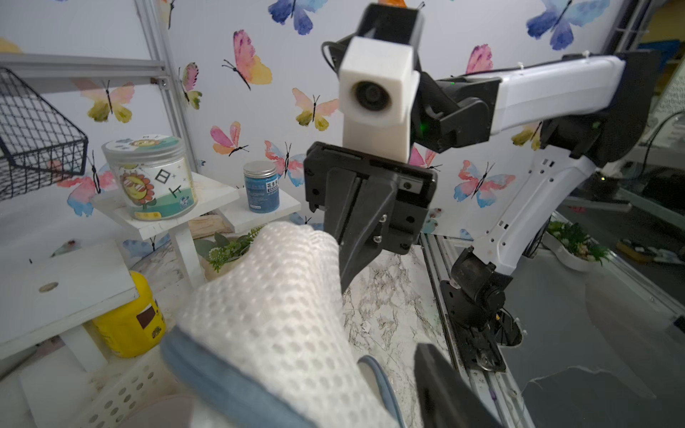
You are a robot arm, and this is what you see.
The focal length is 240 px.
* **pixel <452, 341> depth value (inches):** 18.2
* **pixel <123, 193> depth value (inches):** 11.9
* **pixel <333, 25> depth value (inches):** 21.9
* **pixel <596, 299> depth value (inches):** 23.1
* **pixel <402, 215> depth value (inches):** 6.8
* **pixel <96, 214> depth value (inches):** 20.4
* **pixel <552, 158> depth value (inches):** 13.7
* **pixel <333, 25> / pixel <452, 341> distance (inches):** 27.2
